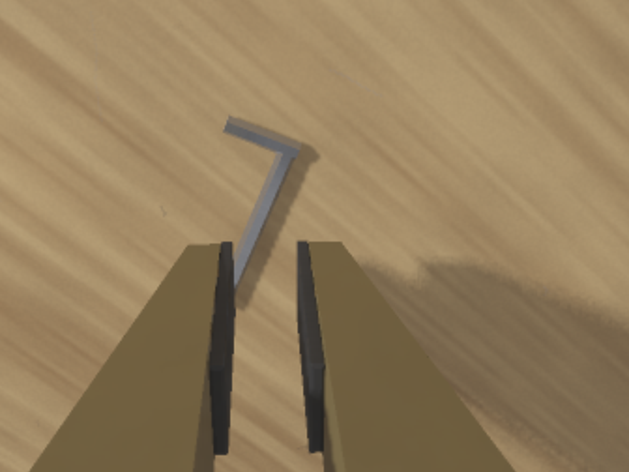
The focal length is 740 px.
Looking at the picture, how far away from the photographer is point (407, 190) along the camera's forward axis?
15.2 cm

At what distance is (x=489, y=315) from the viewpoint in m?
0.165

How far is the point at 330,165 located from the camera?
149mm

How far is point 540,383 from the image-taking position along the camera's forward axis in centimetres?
17.3

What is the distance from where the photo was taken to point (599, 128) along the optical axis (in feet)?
0.487

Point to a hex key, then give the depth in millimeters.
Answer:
(268, 191), 147 millimeters

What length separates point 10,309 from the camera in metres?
0.158

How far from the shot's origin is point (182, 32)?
13.6cm
